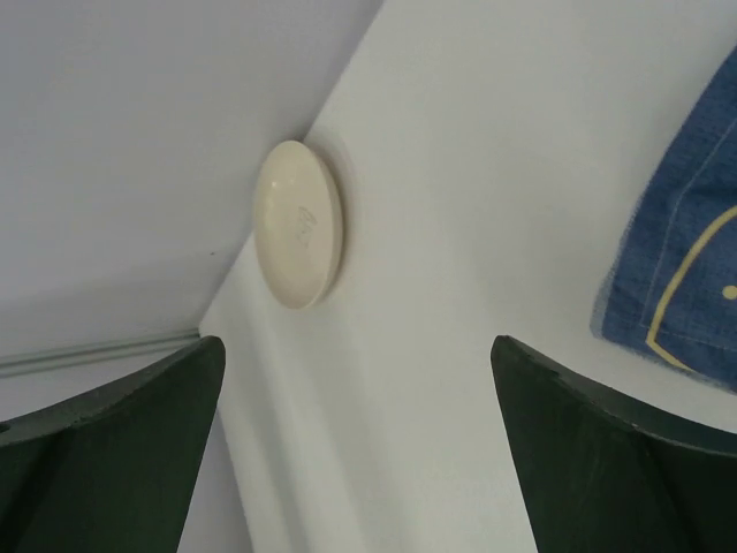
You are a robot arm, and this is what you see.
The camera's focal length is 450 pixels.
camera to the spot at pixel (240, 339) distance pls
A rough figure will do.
77cm from the camera.

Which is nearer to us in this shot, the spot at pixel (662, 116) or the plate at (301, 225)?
It's the spot at pixel (662, 116).

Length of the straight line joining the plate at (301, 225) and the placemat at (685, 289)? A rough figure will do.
Best guess: 42cm.

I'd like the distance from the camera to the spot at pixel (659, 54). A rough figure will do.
It's 24cm away.

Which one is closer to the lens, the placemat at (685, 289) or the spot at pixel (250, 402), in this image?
The placemat at (685, 289), by the look of it.

